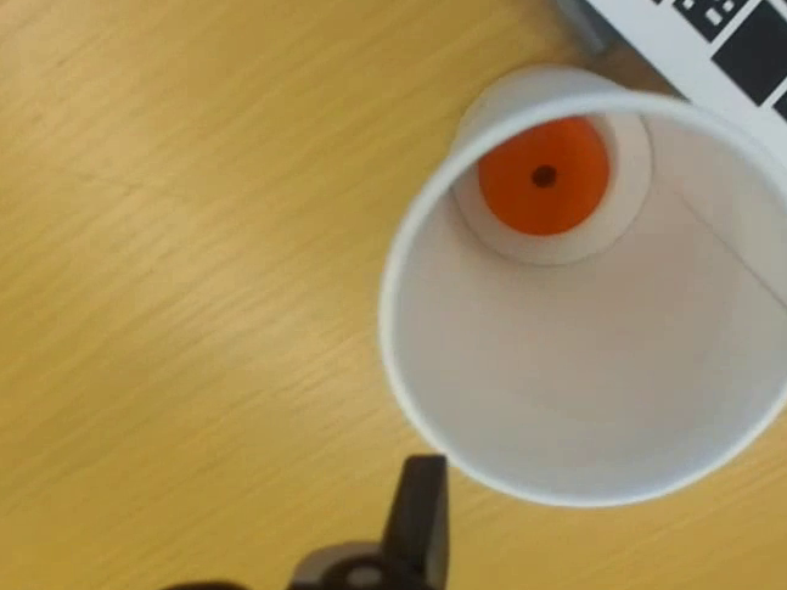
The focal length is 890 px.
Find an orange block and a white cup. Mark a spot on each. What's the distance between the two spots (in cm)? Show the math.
Orange block: at (521, 192), depth ≈ 26.6 cm
White cup: at (605, 397), depth ≈ 22.0 cm
Offset in the image plane ≈ 6.3 cm
Depth offset = 26.6 - 22.0 = 4.6 cm
Distance = √(offset in the image plane² + depth offset²) = √(6.3² + 4.6²) = 7.8 cm
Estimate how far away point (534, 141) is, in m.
0.257
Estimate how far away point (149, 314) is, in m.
0.286
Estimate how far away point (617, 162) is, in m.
0.267
